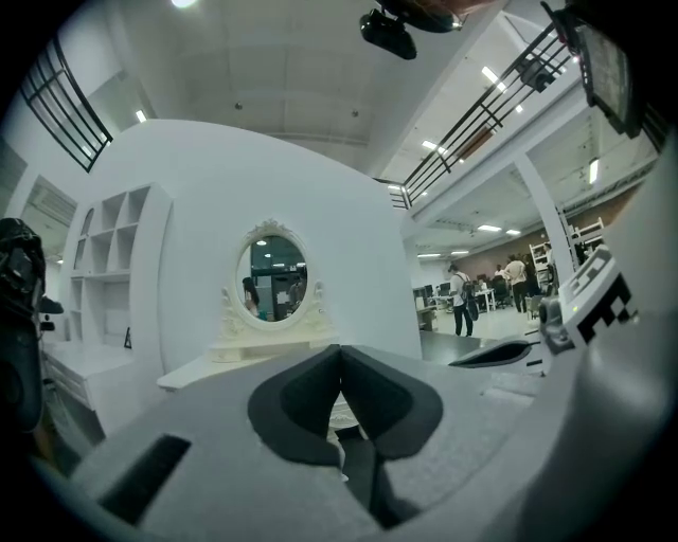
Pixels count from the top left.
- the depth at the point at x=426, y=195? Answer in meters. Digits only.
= 3.147
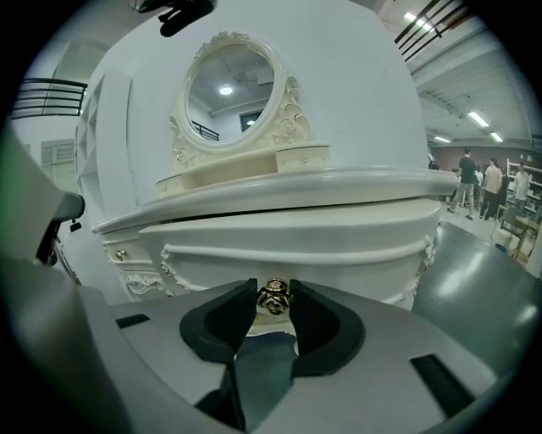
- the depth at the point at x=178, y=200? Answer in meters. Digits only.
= 0.130
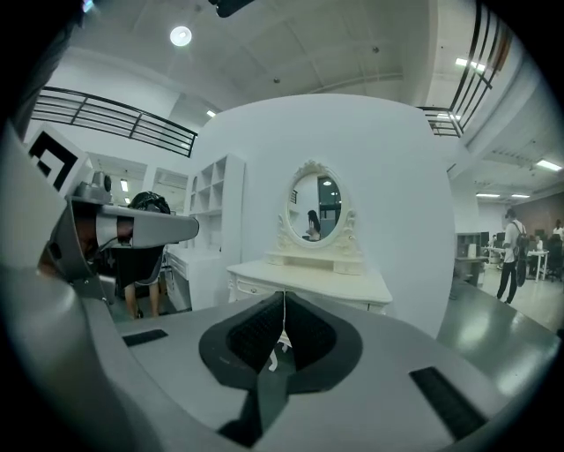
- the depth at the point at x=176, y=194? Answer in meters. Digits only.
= 2.859
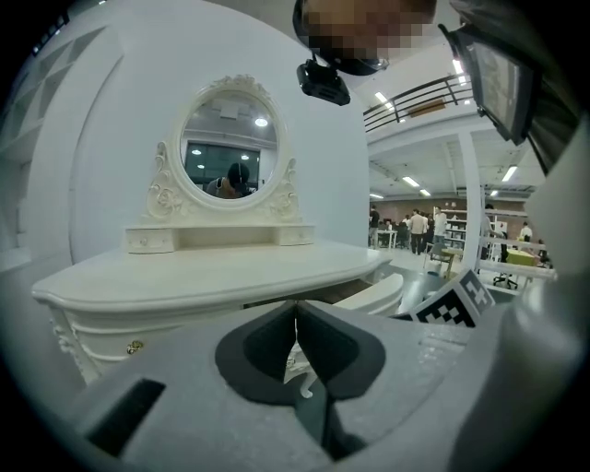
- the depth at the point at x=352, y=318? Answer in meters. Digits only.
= 0.073
